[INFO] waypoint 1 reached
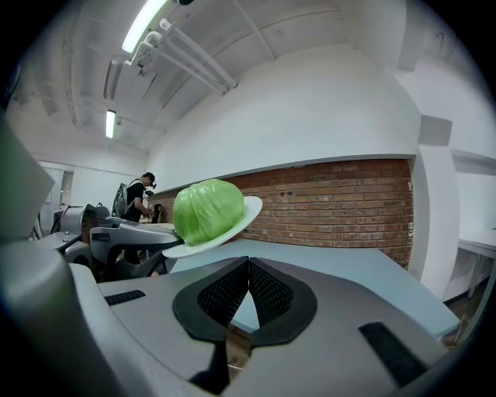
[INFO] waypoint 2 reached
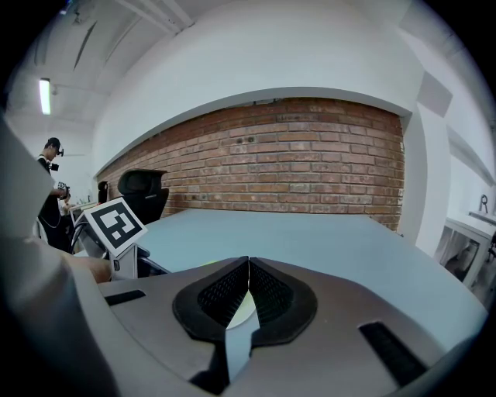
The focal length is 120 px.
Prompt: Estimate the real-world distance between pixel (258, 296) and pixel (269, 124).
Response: 72 centimeters

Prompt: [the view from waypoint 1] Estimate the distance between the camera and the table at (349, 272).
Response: 40 centimeters

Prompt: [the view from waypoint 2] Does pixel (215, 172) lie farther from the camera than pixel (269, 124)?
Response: yes

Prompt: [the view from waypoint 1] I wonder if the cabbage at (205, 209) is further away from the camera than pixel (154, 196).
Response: no

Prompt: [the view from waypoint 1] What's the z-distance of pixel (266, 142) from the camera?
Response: 94 centimeters

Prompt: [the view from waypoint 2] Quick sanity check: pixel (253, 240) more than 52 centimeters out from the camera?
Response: no

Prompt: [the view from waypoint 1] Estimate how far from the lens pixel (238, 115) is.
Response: 112 centimeters

